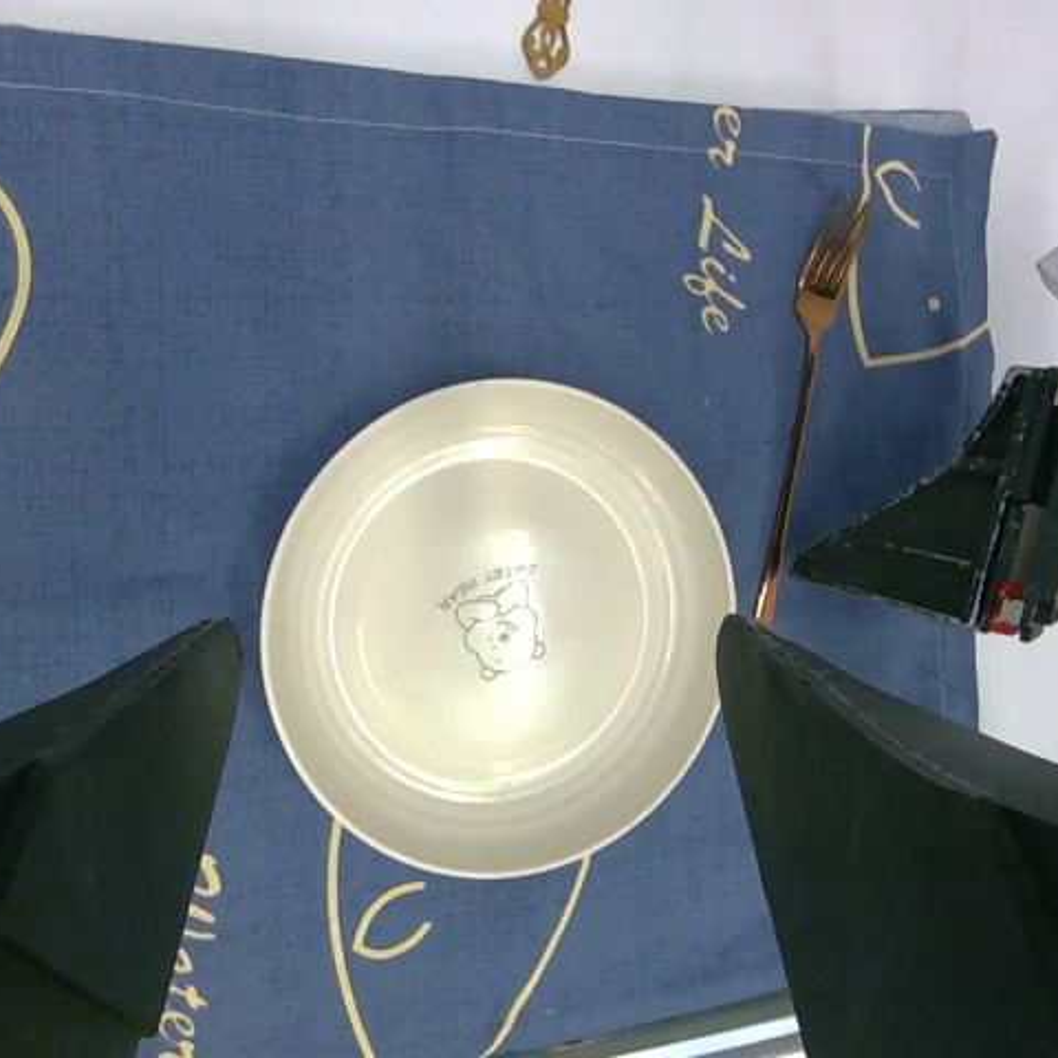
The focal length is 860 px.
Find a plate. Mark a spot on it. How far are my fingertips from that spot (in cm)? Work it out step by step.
Where the fingertips would meet: at (475, 641), depth ≈ 14.9 cm
Plate: at (499, 594), depth ≈ 36.2 cm
Ahead = object depth − fingertip depth = 36.2 − 14.9 = 21.3 cm
Right of the fingertips ≈ 1.1 cm
Down from the fingertips ≈ 0.7 cm
Straight-line distance = √(ahead² + right² + down²) = √(21.3² + 1.1² + 0.7²) = 21.3 cm
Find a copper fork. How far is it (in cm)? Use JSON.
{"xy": [834, 254], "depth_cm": 39.8}
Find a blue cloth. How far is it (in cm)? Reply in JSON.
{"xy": [34, 463], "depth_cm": 31.0}
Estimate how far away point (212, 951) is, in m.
0.339
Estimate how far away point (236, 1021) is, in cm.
34.3
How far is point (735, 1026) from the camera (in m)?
0.412
